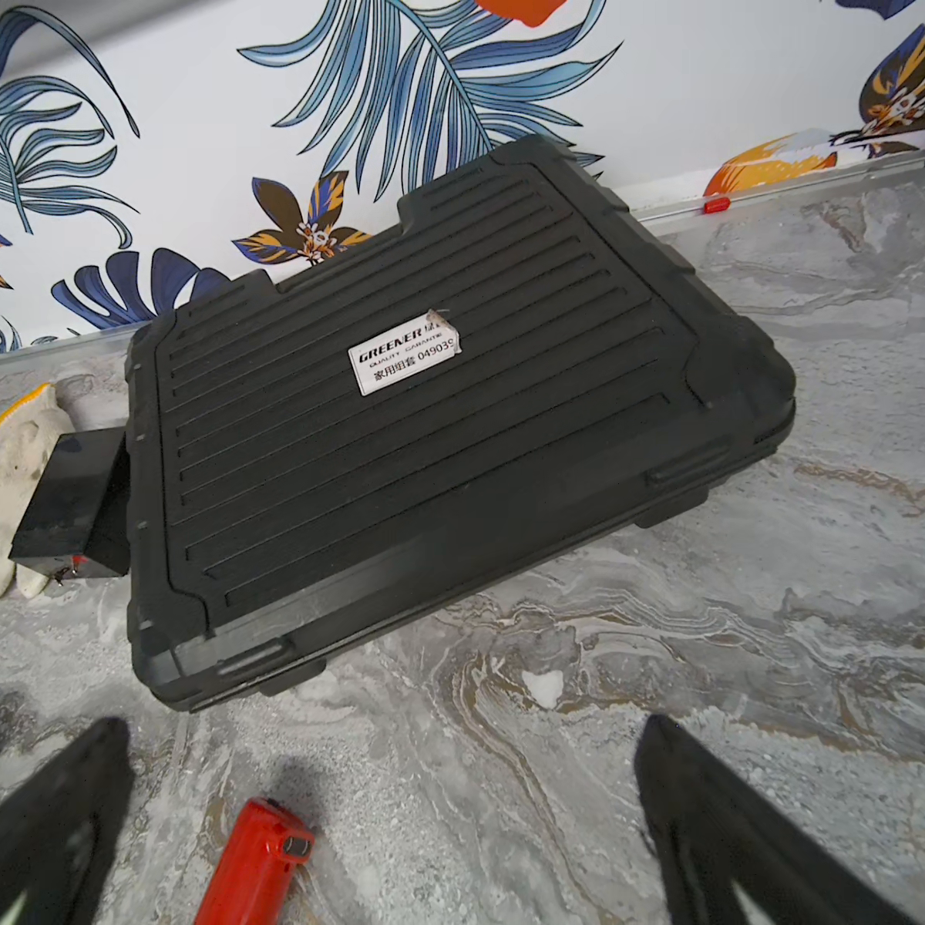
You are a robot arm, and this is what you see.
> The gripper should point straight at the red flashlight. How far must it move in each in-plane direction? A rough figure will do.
Translate 2 in left and 7 in down.
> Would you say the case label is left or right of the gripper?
For the case label, it's right.
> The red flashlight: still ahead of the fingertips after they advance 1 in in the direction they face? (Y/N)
Y
